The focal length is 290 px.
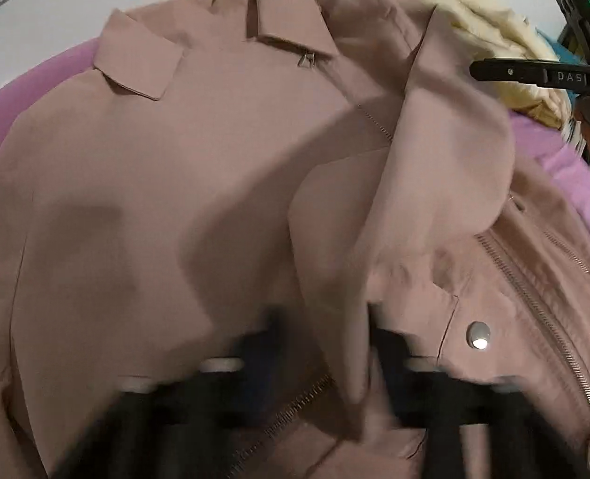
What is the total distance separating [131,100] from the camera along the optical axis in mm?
144

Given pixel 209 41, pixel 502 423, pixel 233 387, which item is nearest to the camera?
pixel 502 423

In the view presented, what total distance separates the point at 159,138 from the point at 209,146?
0.098ft

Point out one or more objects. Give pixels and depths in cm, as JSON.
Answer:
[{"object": "pink jacket", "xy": [189, 179], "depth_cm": 13.9}]

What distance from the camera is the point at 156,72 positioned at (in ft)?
0.499

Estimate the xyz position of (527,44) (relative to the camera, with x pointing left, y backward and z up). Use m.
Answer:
(-0.261, -0.190, 0.228)

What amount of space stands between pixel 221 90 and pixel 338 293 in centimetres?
14.7

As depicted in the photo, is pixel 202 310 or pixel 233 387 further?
pixel 202 310

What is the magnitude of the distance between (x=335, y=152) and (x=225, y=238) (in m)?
0.087

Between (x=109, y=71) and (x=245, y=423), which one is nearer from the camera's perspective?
(x=245, y=423)

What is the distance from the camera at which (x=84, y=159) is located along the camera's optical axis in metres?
0.122

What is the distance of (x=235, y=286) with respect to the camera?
127 millimetres

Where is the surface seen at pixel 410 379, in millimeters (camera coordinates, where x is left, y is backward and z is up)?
(-32, -71, -40)

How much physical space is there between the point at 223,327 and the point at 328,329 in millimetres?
45

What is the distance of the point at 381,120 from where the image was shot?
19.4 centimetres

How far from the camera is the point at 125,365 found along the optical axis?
0.324 ft

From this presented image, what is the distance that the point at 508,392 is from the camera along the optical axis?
56 mm

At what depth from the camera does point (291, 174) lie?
15.8 cm
